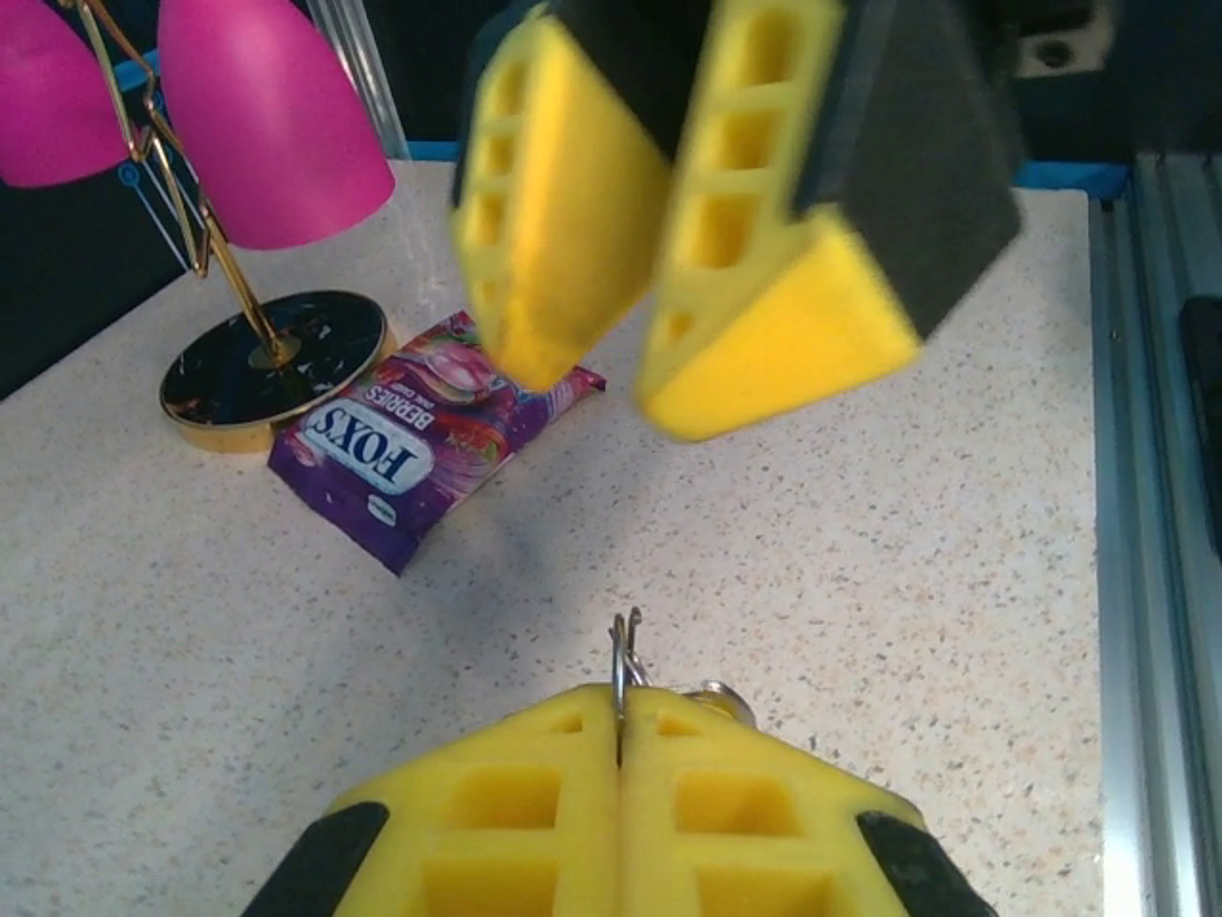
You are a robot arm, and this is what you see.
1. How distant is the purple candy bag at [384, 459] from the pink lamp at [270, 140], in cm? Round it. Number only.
16
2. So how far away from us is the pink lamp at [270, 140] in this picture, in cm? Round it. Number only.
30
